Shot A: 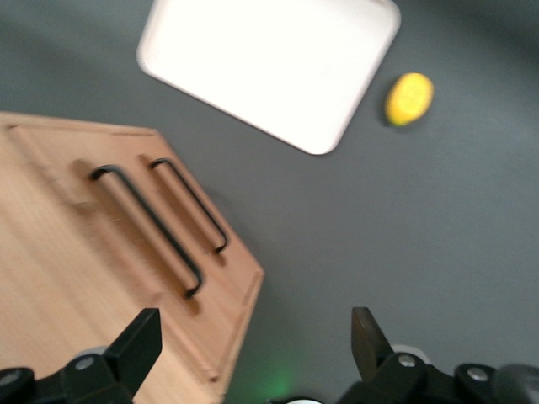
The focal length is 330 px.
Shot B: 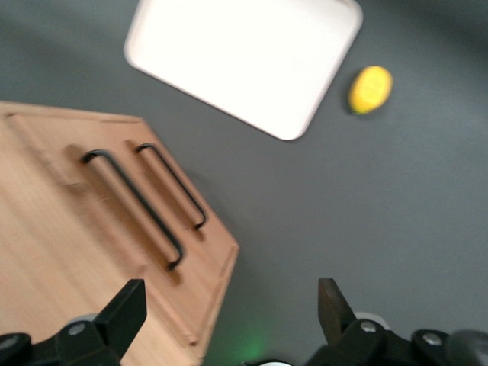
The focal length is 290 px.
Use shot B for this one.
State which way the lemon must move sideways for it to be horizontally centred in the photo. left
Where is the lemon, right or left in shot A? right
